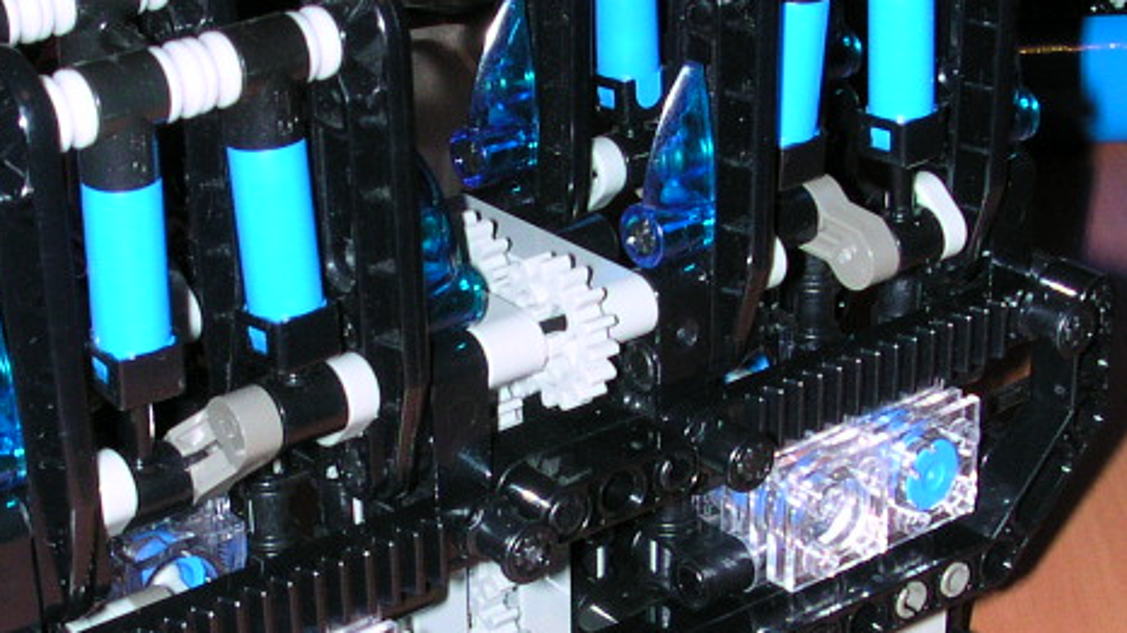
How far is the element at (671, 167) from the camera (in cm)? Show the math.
Endpoints: (680, 66), (675, 262)
Real size ≈ 2.2 cm
Size in pixels = √((680 - 675)² + (262 - 66)²) = 196 px
Focal length ≈ 2650 px
Distance = focal length · real size / size in pixels = 2650 · 2.2 / 196 = 29.7 cm
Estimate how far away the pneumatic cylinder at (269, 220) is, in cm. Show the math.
Endpoints: (259, 93), (287, 323)
Real size ≈ 2.3 cm
Size in pixels = √((287 - 259)² + (323 - 93)²) = 232 px
Distance = focal length · real size / size in pixels = 2650 · 2.3 / 232 = 26.3 cm
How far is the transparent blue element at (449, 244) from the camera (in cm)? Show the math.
Endpoints: (418, 152), (436, 331)
Real size ≈ 1.9 cm
Size in pixels = √((436 - 418)² + (331 - 152)²) = 180 px
Distance = focal length · real size / size in pixels = 2650 · 1.9 / 180 = 28.0 cm
